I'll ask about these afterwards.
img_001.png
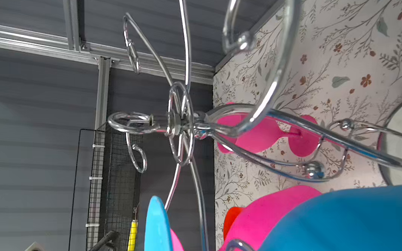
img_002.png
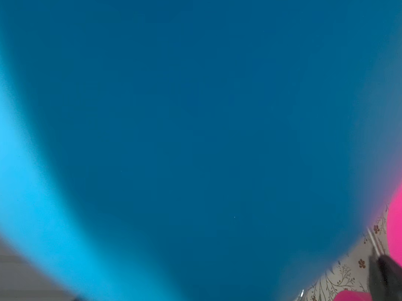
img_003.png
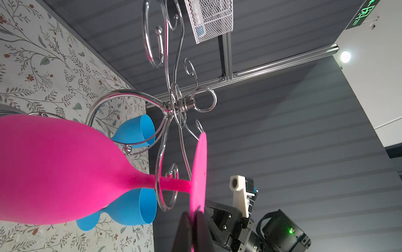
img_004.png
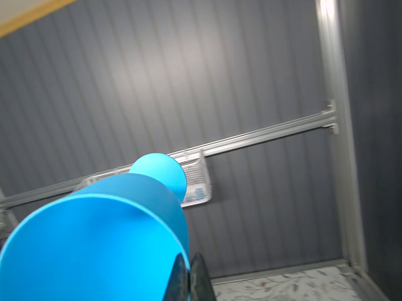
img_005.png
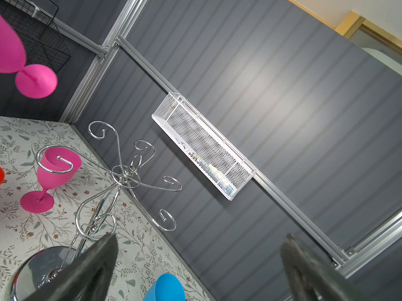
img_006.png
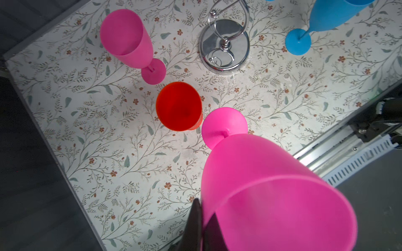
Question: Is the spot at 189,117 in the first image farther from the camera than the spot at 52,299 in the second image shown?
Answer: no

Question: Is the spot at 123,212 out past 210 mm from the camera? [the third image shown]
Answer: yes

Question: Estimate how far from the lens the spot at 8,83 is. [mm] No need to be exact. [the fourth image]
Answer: 602 mm

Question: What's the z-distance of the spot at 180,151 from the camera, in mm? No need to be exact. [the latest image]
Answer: 411 mm

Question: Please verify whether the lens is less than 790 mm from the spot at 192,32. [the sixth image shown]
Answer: yes

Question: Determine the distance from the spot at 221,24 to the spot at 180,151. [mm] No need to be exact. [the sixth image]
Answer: 362 mm

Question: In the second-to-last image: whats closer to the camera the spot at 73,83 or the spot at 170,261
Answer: the spot at 170,261

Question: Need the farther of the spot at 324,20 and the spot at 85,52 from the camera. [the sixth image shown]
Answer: the spot at 85,52

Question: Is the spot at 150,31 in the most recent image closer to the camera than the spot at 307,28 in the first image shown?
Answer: yes

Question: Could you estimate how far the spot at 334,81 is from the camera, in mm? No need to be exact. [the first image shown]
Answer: 465 mm

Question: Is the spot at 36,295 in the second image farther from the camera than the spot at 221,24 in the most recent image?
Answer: yes

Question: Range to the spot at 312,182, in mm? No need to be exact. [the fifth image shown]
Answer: 574 mm

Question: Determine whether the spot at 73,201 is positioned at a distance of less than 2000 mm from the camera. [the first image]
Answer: yes

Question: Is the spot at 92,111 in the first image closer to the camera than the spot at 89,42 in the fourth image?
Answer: no

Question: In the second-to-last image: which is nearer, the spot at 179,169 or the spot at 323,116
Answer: the spot at 323,116

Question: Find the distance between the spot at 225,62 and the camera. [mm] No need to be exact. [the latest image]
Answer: 396 mm

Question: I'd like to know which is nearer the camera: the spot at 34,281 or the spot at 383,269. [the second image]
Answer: the spot at 383,269

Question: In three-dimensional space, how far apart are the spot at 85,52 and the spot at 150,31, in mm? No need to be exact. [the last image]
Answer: 208 mm

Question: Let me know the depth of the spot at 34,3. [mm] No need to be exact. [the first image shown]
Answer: 626 mm

